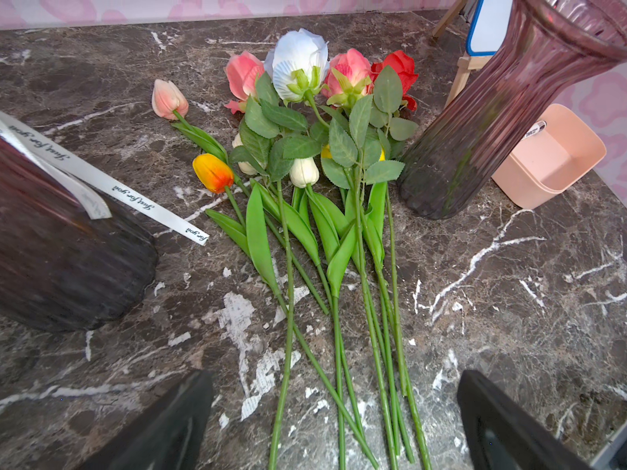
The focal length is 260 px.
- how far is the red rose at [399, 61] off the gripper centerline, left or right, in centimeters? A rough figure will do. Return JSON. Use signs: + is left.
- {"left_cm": -9}
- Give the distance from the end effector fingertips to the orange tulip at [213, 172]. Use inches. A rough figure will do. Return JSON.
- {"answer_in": 10}
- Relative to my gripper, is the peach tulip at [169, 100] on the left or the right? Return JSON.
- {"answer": "left"}
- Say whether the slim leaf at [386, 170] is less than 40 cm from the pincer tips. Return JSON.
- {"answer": true}
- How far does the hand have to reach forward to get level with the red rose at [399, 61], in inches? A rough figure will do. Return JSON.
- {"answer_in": 15}
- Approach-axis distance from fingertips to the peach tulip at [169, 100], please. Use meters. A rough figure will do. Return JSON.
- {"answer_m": 0.28}
